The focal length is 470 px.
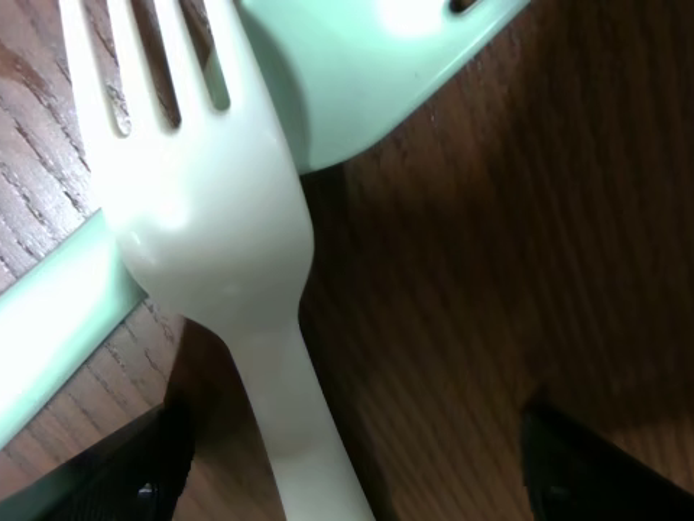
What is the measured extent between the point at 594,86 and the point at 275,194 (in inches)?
1.91

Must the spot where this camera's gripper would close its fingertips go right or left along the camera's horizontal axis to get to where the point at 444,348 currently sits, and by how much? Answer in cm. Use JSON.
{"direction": "right", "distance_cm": 1.9}

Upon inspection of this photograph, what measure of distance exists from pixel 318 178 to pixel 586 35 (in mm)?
43

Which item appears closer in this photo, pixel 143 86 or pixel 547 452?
pixel 143 86

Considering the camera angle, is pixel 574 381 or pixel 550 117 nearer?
pixel 550 117

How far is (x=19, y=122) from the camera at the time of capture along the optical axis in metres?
0.07

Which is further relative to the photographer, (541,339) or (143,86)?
(541,339)

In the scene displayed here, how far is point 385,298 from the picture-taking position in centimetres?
8.3

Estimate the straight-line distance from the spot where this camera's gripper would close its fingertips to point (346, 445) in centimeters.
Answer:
0.7

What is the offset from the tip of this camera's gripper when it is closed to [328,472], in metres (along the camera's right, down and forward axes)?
(-0.003, 0.010, 0.002)

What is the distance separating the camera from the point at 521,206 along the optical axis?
75mm

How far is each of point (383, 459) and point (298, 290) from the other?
51mm

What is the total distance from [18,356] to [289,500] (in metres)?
0.06

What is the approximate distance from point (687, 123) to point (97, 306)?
0.10 metres

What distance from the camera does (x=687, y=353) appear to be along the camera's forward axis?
0.290ft

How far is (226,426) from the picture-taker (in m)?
0.10

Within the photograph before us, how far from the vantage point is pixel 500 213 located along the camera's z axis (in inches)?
2.99

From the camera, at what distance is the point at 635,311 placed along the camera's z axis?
0.277 ft

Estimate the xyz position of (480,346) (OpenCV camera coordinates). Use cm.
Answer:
(2.5, 1.6, 8.8)

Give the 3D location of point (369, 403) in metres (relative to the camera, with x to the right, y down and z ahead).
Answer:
(0.004, 0.028, 0.094)

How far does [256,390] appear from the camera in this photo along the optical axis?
0.283 feet

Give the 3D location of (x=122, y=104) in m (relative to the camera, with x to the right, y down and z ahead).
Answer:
(-0.032, -0.022, 0.066)

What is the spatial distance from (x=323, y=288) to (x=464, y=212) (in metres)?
0.03

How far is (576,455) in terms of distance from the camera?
7.5cm
